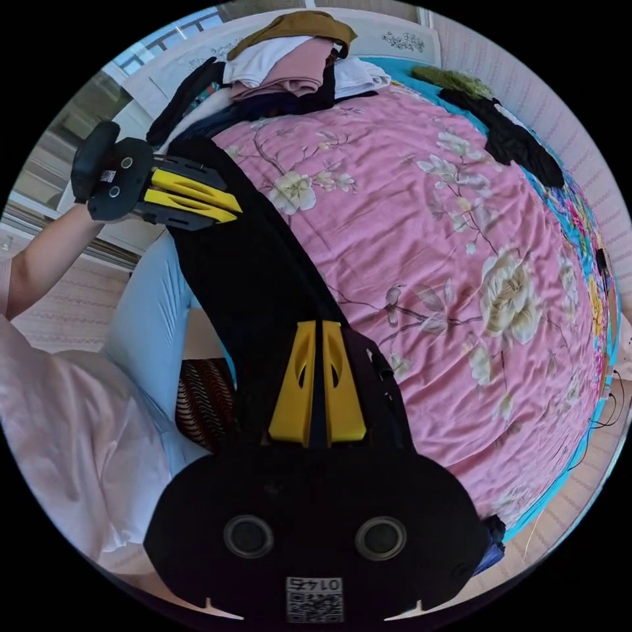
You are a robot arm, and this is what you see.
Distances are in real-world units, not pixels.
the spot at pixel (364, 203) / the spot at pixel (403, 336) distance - 22.8 cm
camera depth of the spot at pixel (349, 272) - 27.1 cm
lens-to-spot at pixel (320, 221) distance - 27.9 cm
